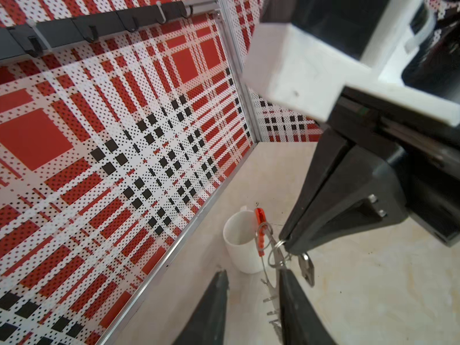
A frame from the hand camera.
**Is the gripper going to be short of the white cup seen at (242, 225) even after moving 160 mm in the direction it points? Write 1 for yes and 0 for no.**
1

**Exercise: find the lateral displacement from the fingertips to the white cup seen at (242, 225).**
19 mm left, roughly.

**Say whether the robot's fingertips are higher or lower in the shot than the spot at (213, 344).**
The robot's fingertips are higher in the shot.

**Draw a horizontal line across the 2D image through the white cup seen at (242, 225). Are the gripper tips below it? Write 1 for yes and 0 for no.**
1.

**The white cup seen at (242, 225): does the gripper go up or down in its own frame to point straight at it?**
Move down.

